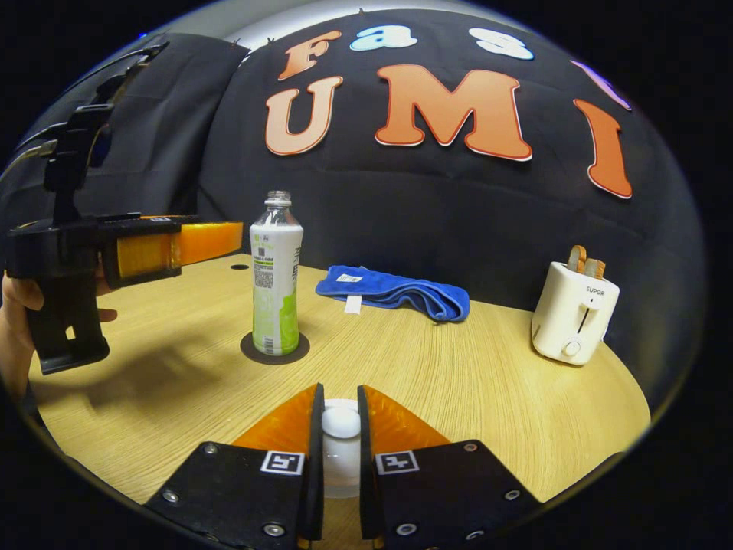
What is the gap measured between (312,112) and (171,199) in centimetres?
63.3

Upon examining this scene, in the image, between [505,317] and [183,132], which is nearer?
[505,317]

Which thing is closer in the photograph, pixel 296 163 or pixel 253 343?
pixel 253 343

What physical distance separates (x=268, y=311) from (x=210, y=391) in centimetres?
12.4

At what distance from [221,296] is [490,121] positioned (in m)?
0.719

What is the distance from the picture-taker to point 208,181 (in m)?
0.761

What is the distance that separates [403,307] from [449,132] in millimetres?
452

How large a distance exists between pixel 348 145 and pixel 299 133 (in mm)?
176

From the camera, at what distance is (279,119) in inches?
23.27

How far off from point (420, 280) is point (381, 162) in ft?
1.080

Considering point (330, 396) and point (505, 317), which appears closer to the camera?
point (330, 396)

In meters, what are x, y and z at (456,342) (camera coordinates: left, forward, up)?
(-0.146, 0.361, -0.121)

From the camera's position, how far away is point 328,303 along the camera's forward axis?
473mm

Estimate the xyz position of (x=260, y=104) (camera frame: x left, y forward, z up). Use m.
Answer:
(0.348, 0.601, 0.695)

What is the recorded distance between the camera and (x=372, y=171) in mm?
546

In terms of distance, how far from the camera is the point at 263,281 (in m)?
0.246

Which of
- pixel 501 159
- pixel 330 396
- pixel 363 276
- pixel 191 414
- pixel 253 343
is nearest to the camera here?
pixel 191 414

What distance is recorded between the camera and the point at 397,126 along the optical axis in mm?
481

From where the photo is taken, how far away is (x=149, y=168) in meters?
0.534

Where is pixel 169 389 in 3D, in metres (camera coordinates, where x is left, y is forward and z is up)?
(0.204, 0.168, -0.139)

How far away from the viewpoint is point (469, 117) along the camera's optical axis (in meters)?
0.399

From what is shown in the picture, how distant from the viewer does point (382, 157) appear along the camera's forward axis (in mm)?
524

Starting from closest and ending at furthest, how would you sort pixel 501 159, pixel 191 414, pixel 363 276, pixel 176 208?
pixel 191 414 < pixel 501 159 < pixel 363 276 < pixel 176 208
